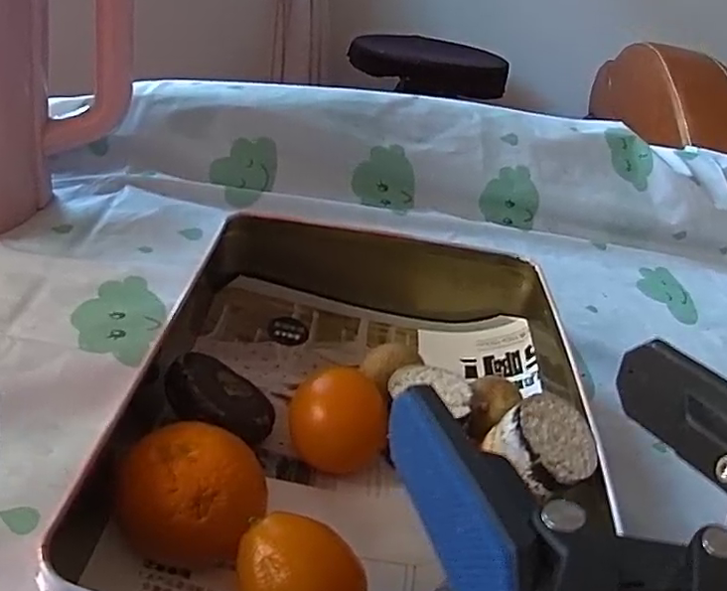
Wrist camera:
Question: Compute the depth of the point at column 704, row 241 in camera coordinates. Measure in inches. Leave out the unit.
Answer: 17.0

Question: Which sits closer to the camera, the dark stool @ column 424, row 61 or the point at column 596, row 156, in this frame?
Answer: point at column 596, row 156

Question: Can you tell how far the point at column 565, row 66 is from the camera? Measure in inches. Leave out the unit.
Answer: 91.5

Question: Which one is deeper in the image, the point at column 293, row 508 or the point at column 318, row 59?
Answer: point at column 318, row 59

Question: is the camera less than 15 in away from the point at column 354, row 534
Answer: yes

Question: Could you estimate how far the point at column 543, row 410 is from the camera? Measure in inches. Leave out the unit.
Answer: 7.1

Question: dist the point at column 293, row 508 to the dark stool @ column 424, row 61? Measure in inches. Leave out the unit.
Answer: 77.5

